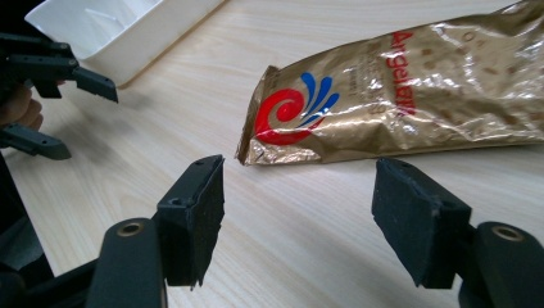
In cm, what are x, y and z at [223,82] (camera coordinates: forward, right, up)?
(27.4, -4.7, 7.0)

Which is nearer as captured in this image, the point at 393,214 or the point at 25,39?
the point at 393,214

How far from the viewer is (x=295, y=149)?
0.587 ft

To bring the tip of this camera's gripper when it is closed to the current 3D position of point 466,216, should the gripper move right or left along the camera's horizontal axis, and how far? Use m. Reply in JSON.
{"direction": "right", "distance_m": 0.037}

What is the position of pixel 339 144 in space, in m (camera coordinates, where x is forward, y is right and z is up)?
(0.166, 0.040, 0.006)

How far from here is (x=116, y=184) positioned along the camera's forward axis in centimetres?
24.3

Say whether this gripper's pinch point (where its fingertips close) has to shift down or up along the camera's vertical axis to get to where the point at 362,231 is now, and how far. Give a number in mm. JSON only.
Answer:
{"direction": "down", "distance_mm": 34}

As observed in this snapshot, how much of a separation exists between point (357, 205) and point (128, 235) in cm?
12.2

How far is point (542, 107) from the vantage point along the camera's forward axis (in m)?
0.126

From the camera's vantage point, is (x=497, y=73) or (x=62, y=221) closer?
(x=497, y=73)

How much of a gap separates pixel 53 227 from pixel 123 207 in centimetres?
7.6

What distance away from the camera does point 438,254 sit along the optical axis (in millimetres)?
68

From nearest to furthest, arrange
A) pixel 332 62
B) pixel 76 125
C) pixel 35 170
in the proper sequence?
pixel 332 62 < pixel 35 170 < pixel 76 125

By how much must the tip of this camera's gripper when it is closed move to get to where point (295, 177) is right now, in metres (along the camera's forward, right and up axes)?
(0.067, 0.007, -0.009)

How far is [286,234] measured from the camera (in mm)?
159

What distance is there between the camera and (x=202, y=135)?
23.9cm

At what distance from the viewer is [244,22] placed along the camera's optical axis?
33.6cm

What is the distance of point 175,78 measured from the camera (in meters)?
0.315

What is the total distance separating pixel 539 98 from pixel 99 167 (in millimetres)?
324

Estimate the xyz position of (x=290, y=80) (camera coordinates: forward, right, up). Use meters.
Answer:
(0.201, 0.014, 0.053)

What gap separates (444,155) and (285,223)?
0.096m

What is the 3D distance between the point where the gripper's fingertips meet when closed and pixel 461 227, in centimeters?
6.0

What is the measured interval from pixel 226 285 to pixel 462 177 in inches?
5.44

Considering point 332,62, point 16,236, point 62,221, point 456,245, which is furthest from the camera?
point 16,236

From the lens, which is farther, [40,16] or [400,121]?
[40,16]

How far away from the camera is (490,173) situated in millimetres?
139

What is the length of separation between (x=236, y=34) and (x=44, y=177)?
0.263m
